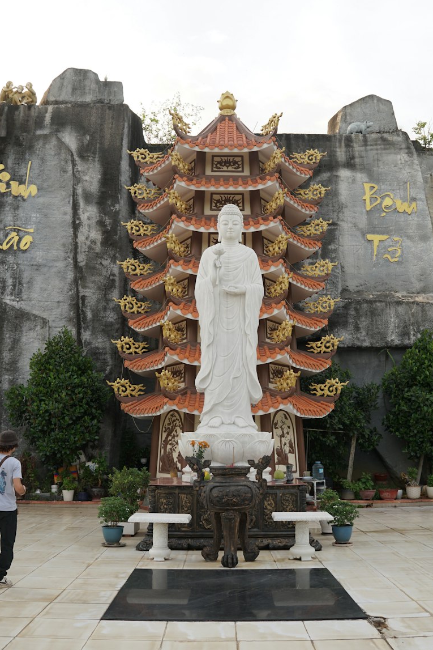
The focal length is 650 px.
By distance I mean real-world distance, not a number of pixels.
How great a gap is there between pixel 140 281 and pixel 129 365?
5.95 feet

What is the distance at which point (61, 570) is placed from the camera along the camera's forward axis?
7334 mm

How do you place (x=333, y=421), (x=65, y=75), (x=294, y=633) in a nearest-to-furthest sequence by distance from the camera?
(x=294, y=633)
(x=333, y=421)
(x=65, y=75)

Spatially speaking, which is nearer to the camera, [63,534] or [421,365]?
[63,534]

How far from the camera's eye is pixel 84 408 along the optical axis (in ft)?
45.0

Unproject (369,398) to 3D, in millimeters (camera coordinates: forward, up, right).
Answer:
(14598, -1621, 3421)

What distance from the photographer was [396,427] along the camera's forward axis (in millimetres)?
14438

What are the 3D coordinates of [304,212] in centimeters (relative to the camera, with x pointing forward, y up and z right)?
(1394, 243, 189)

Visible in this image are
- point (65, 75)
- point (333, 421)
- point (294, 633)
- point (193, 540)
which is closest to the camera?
point (294, 633)

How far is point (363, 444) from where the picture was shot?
14.7 metres

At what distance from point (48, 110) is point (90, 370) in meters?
7.13

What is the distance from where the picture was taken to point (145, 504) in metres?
11.4

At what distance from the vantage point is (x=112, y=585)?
21.7ft

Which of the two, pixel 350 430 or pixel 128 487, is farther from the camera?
pixel 350 430

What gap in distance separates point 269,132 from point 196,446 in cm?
744

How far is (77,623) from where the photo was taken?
208 inches

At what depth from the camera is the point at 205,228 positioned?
12479mm

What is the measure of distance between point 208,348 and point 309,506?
12.7 ft

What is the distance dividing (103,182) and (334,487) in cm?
927

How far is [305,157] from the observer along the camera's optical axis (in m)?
14.3

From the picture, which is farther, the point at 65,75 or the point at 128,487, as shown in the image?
the point at 65,75

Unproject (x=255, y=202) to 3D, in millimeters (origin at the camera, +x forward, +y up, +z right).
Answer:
(13273, 2522, 801)

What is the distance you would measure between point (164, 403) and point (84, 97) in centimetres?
959
